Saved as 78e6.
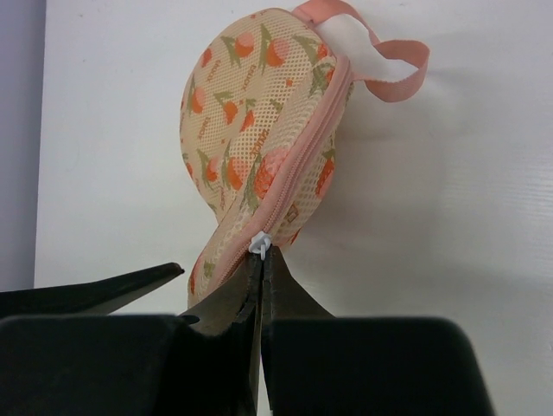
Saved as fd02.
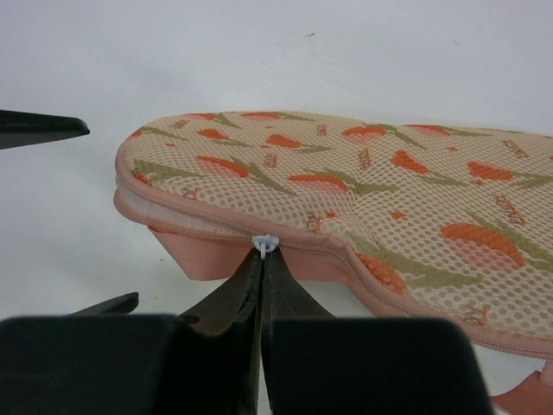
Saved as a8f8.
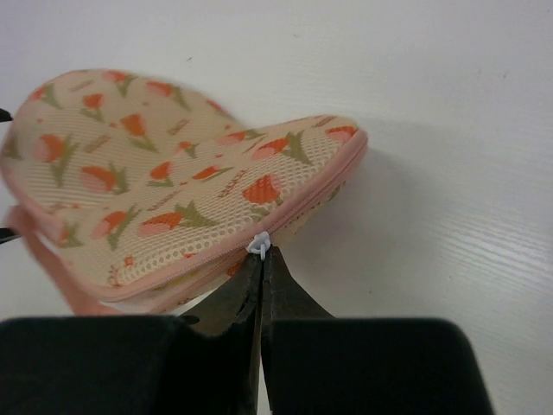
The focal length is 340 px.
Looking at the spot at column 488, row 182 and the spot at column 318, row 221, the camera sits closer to the spot at column 488, row 182.
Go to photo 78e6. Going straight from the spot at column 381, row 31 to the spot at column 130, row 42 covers 0.356 m.
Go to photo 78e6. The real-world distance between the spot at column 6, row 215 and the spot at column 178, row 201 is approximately 0.438 m.
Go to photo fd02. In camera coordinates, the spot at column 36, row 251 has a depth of 0.353 m.
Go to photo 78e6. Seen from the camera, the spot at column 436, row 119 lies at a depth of 0.246 m.
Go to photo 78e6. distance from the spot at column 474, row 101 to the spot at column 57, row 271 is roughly 0.641 m
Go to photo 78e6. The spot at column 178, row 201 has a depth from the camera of 0.403 m.
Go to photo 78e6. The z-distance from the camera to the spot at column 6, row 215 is 0.619 m.
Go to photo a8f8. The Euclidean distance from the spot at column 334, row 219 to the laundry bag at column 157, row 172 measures 0.142 m.
